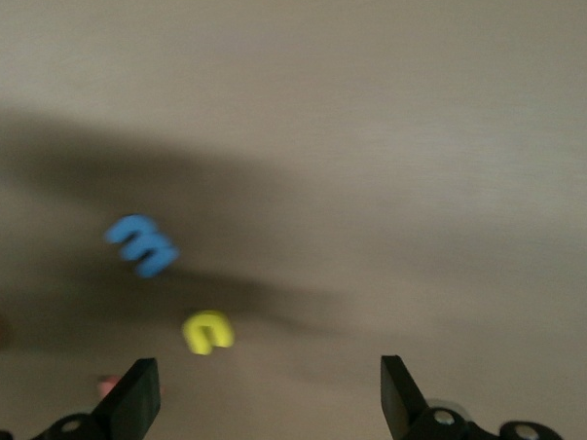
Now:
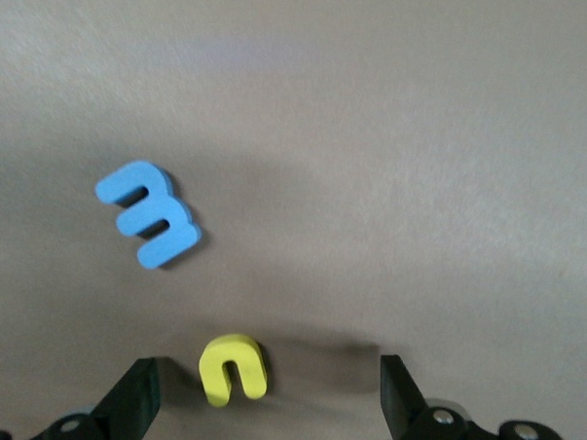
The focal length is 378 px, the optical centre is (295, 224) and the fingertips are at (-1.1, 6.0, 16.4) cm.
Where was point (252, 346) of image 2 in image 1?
[220, 315]
